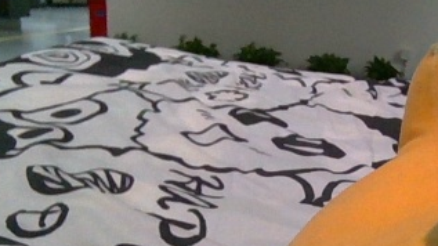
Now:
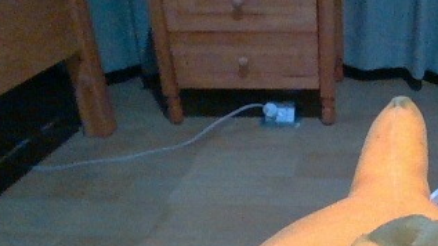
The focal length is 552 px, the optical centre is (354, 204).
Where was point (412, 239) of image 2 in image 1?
moved
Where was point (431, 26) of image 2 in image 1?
hidden
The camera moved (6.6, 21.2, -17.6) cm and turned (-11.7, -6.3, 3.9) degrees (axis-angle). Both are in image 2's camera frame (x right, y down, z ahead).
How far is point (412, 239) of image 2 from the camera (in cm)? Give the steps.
Same point in image 1: it moved, so can't triangulate
Depth by eye ≈ 10.0 cm
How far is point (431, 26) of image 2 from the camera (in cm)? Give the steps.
Same point in image 1: hidden, so can't triangulate
Depth by eye ≈ 161.2 cm
